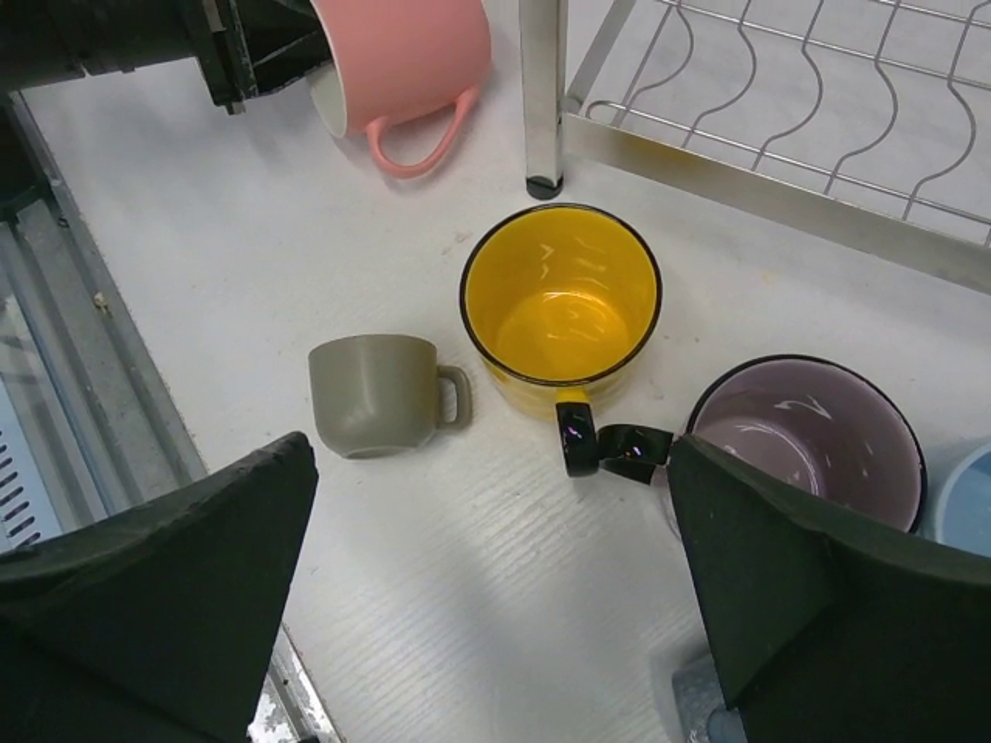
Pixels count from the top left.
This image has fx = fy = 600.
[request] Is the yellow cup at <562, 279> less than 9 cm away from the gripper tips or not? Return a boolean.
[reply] false
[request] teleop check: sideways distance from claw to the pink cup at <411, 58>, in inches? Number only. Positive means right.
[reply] -1.9
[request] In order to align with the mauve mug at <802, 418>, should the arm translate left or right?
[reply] right
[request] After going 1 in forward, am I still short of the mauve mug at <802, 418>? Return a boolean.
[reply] true
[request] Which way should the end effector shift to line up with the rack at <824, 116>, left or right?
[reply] right
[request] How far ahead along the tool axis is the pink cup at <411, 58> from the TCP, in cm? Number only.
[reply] 27.7
